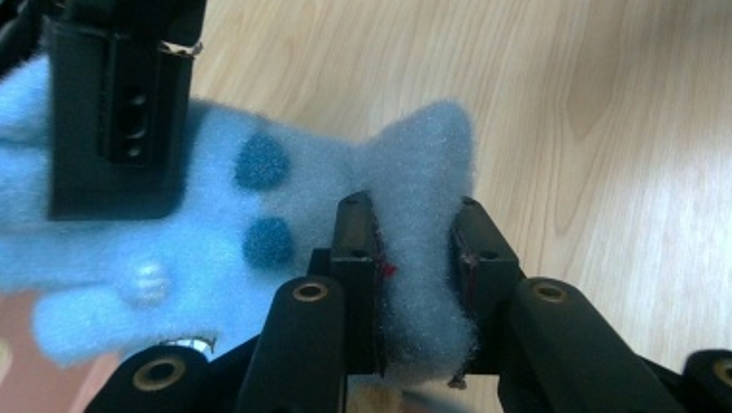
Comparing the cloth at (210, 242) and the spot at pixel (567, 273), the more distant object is the spot at pixel (567, 273).
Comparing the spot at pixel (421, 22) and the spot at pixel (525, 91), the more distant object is the spot at pixel (421, 22).
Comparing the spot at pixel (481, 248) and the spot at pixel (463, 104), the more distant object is the spot at pixel (463, 104).
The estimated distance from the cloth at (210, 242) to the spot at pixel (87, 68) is 4.8 centimetres.
